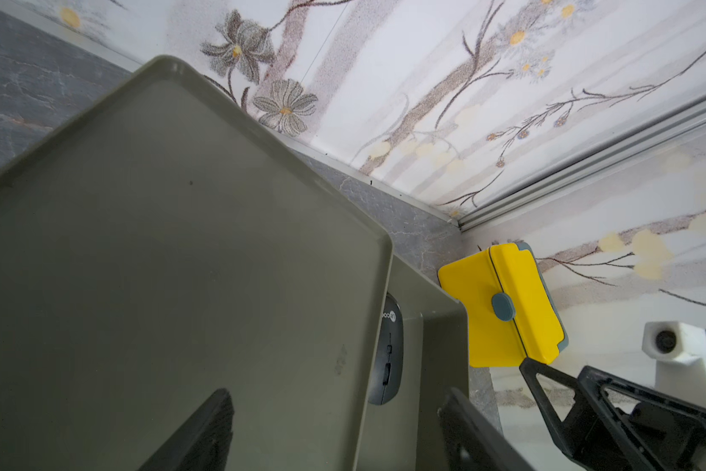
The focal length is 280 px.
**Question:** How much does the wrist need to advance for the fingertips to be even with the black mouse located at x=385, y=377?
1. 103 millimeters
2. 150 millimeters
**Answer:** 1

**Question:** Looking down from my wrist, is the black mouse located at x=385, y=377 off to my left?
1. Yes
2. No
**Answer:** 2

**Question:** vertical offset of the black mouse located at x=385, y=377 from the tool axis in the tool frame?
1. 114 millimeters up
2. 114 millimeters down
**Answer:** 2

